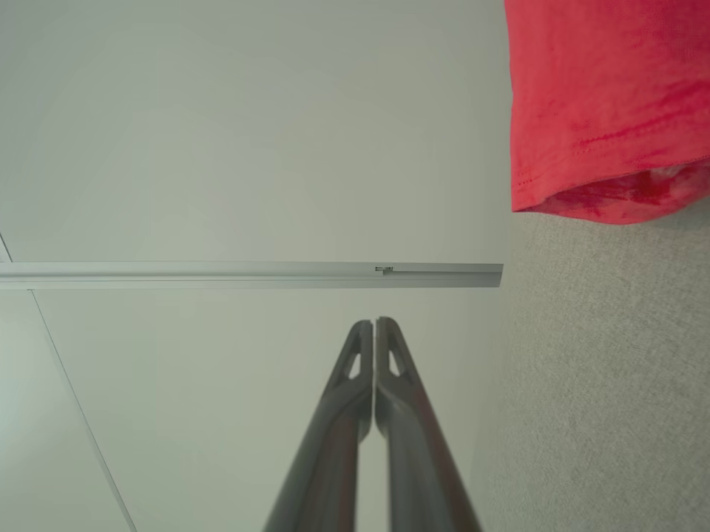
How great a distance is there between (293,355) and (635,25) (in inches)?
31.99

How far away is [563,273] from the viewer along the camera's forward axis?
0.26 metres

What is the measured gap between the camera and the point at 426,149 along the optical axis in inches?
25.74

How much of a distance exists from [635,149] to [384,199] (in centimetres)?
58.6

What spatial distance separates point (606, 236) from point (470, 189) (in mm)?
482

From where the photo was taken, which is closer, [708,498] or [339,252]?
[708,498]

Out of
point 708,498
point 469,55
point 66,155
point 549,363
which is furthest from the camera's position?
point 66,155

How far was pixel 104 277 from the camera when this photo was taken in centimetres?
78.2

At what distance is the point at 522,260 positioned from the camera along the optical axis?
0.34m

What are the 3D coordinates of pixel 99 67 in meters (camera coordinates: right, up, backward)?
(-0.437, 0.339, -0.642)

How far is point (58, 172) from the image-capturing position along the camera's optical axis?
706 mm

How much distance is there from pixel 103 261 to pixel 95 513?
34.93 inches

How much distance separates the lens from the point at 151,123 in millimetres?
670

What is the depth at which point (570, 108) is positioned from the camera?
0.476 feet

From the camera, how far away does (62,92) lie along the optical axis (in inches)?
25.94

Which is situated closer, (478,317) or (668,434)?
(668,434)

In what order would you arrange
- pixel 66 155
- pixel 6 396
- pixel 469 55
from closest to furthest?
pixel 469 55
pixel 66 155
pixel 6 396

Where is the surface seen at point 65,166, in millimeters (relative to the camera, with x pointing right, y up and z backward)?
(-549, 188, -703)

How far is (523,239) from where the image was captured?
0.34 meters

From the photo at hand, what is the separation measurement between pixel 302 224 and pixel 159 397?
59.1 cm

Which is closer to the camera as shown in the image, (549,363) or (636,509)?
(636,509)

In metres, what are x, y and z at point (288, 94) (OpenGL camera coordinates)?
(-0.115, 0.290, -0.640)

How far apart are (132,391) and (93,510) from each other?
0.55 metres
